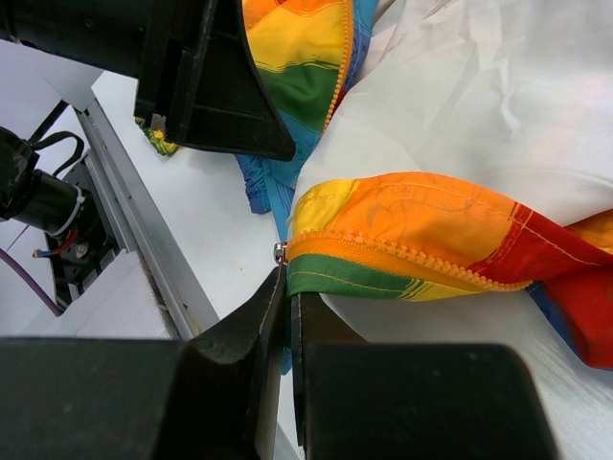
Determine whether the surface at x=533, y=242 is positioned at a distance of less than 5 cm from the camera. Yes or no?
no
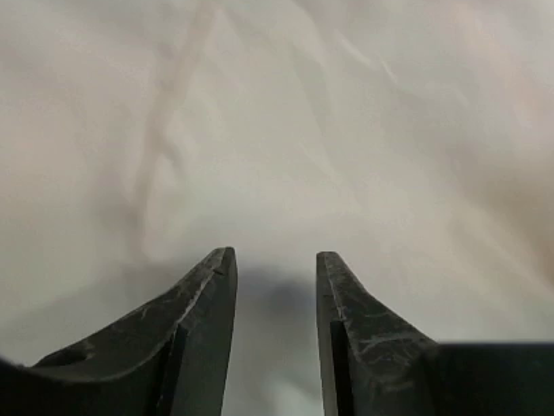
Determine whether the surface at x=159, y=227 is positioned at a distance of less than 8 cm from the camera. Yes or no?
no
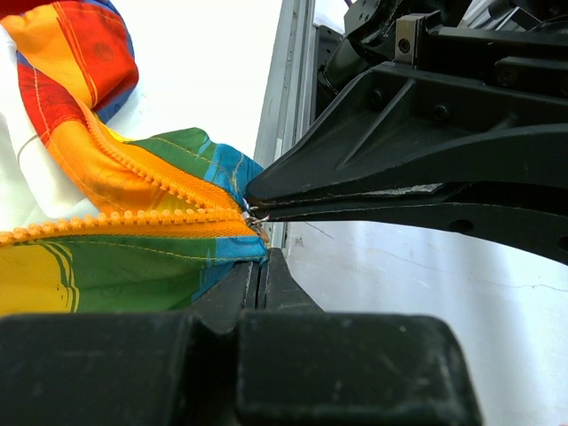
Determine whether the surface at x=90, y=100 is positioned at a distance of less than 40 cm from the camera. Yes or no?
yes
